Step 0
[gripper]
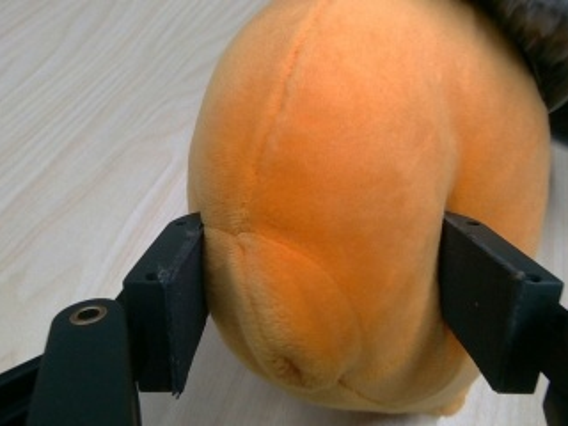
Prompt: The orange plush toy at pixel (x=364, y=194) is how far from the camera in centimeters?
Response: 7.2 cm

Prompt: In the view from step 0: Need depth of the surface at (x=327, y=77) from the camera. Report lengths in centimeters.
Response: 7.5 cm

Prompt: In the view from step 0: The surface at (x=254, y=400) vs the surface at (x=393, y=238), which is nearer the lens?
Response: The surface at (x=393, y=238)

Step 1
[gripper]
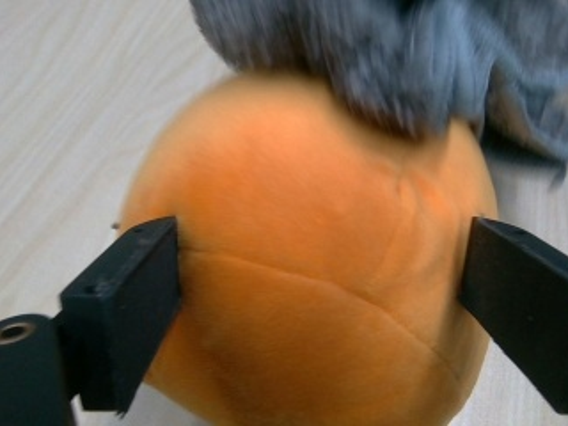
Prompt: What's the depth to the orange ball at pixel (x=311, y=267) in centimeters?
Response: 8.4 cm

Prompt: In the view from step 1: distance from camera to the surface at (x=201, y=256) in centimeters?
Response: 8.9 cm

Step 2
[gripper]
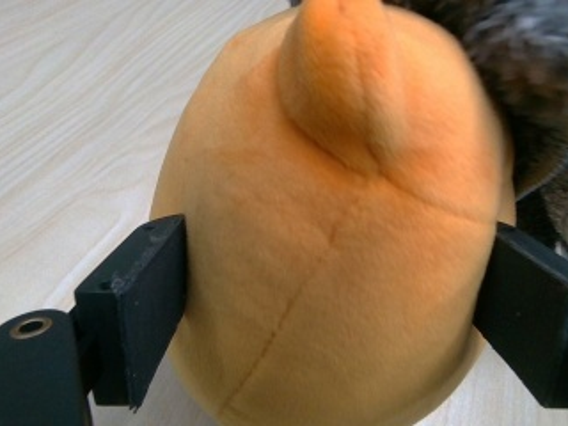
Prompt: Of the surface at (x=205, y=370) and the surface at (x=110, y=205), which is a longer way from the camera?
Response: The surface at (x=110, y=205)

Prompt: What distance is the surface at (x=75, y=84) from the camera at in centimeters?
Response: 26.6 cm

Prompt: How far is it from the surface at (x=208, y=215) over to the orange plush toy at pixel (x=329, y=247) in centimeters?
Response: 2.7 cm

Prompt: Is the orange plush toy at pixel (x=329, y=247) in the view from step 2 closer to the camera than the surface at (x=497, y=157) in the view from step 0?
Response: Yes

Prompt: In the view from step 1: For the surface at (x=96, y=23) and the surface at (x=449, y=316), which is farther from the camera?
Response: The surface at (x=96, y=23)

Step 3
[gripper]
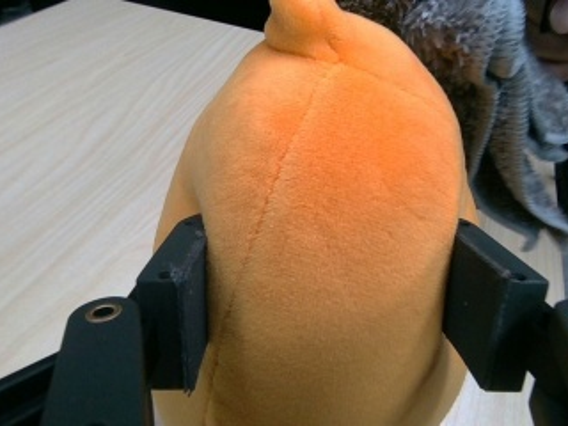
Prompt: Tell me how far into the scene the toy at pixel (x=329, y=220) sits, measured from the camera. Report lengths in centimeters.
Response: 8.3 cm

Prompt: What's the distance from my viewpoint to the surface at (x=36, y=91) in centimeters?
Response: 35.9 cm

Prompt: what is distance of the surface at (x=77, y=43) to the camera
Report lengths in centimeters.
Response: 42.7 cm

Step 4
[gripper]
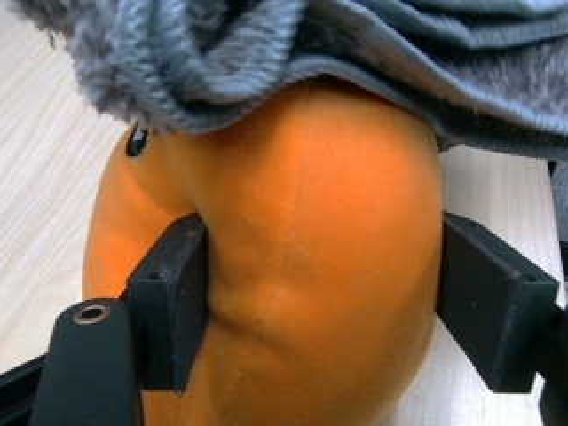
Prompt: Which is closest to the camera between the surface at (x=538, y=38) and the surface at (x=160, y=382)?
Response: The surface at (x=160, y=382)

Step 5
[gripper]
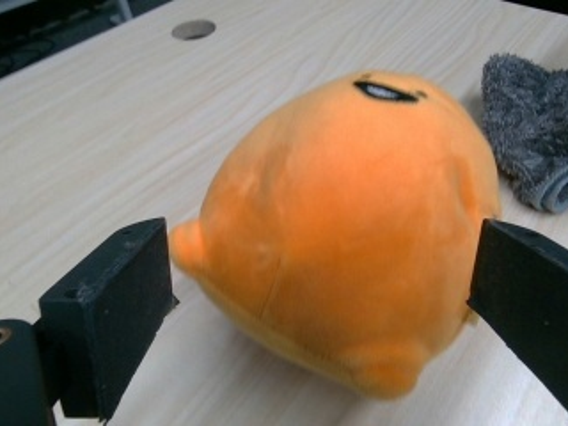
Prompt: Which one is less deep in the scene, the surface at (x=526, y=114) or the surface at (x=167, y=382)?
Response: The surface at (x=167, y=382)

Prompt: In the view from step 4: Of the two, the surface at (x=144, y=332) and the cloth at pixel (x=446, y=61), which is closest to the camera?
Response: The surface at (x=144, y=332)

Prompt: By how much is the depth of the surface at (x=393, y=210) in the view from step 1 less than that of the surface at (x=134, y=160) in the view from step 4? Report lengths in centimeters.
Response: 2.3 cm

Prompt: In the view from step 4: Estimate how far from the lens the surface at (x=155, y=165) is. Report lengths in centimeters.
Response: 9.8 cm

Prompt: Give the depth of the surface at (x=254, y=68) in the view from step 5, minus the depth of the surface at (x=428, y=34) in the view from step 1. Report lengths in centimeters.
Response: 27.1 cm

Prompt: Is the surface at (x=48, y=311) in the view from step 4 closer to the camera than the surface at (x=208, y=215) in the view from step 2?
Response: No

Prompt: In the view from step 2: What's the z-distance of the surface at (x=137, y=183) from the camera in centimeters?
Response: 21.5 cm

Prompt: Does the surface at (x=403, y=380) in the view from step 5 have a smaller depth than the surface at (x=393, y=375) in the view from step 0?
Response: No

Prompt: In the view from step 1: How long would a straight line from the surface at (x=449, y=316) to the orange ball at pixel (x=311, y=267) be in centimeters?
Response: 3.6 cm

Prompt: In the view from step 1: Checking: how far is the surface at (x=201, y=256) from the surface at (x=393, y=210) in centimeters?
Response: 4.5 cm

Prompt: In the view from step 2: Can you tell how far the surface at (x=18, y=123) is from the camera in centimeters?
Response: 23.5 cm

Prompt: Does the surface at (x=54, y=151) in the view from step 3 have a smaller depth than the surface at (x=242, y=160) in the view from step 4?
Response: No

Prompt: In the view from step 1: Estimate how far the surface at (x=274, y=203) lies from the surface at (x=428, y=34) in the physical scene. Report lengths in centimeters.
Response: 6.0 cm

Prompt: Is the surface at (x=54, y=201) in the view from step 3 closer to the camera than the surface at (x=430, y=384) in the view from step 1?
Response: No

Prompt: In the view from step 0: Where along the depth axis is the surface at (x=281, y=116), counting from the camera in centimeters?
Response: 7.5 cm

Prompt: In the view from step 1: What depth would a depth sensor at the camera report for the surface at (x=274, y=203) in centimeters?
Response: 8.5 cm

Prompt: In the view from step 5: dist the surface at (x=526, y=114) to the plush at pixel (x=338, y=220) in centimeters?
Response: 22.4 cm

